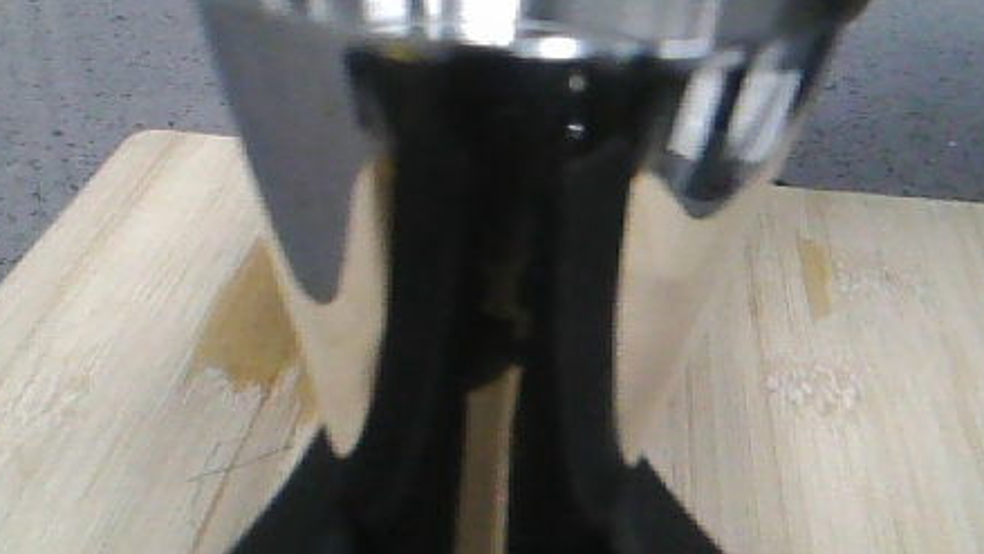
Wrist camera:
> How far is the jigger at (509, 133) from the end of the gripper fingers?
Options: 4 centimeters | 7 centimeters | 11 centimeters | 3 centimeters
7 centimeters
